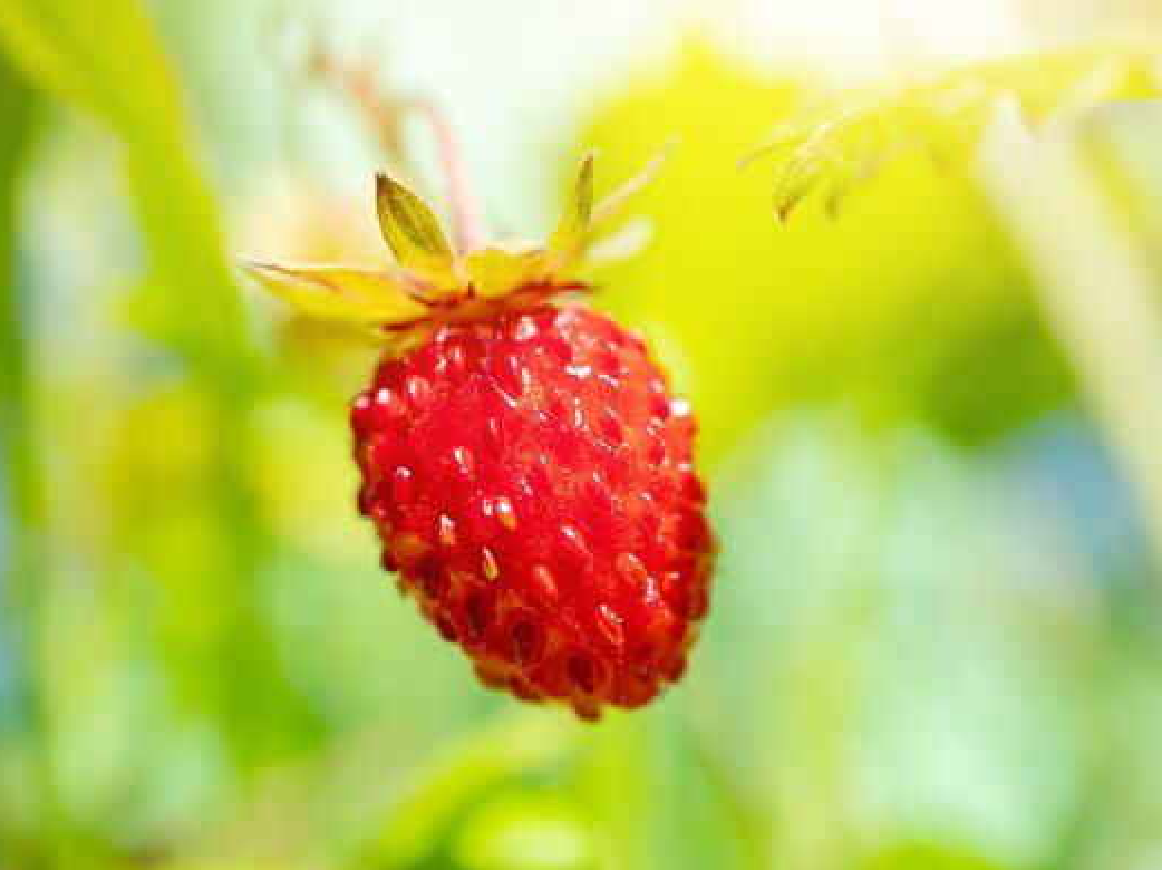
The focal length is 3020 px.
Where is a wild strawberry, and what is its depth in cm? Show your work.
Pixel: (523, 458)
Edge pixels: (384, 177), (643, 703)
Apparent span = √((643 - 384)² + (703 - 177)²) = 586 px
Actual span ≈ 2.0 cm
Depth = focal length · actual span / apparent span = 3020 · 2.0 / 586 = 10.3 cm
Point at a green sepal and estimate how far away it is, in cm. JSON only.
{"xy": [346, 293], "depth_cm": 10.5}
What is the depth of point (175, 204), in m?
0.135
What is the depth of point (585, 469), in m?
0.102
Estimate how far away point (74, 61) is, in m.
0.125
